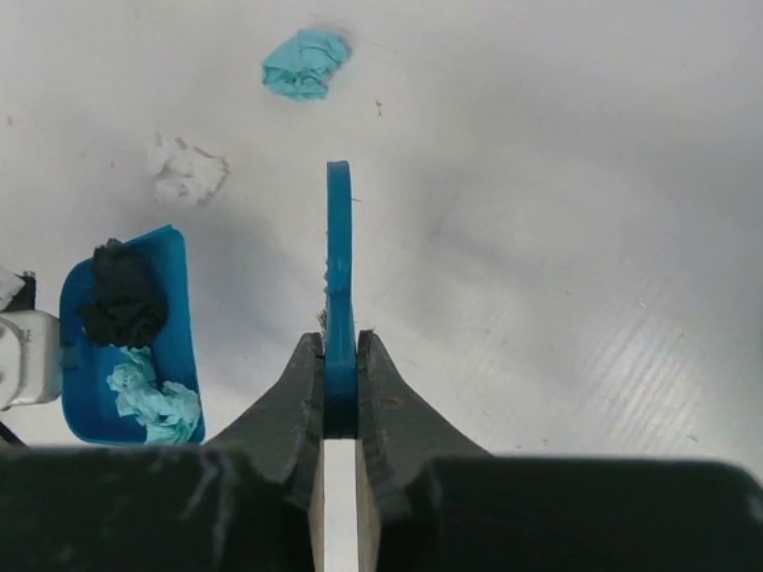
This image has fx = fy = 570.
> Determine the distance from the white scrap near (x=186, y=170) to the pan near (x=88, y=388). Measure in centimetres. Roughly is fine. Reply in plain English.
distance from the white scrap near (x=186, y=170) to the pan near (x=88, y=388) is roughly 18 centimetres
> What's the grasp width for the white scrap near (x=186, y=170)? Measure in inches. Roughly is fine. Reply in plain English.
The estimated width of the white scrap near (x=186, y=170) is 2 inches.
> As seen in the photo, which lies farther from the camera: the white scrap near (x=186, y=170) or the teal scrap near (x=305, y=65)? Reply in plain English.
Comparing the white scrap near (x=186, y=170) with the teal scrap near (x=305, y=65), the object at greater depth is the white scrap.
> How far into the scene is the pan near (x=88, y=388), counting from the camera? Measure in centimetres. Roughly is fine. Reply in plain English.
In this image, the depth of the pan near (x=88, y=388) is roughly 35 centimetres.
